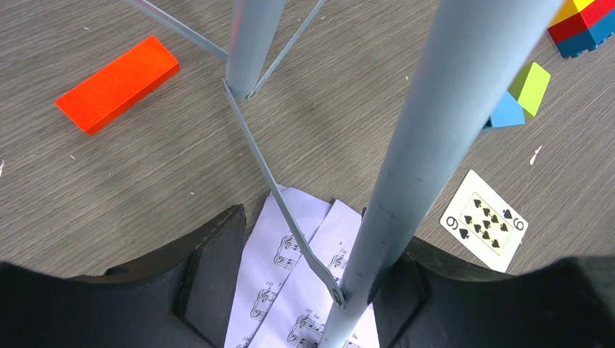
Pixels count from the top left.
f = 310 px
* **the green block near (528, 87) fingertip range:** 28 centimetres
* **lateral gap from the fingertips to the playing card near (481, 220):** 17 centimetres right
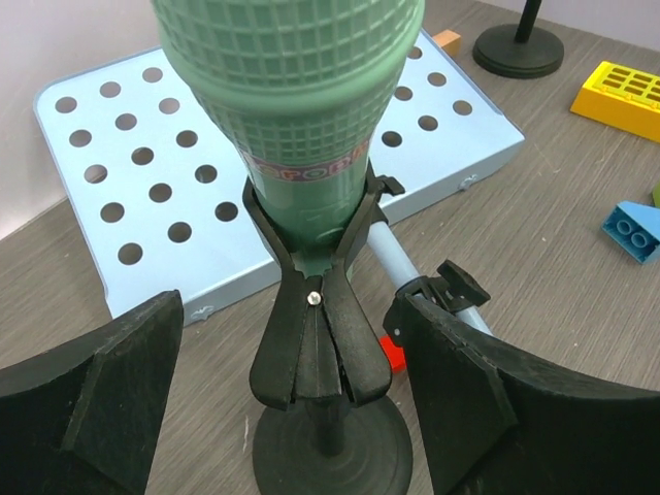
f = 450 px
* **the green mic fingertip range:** 9 centimetres
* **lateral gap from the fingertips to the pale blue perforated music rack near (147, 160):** 13 centimetres left
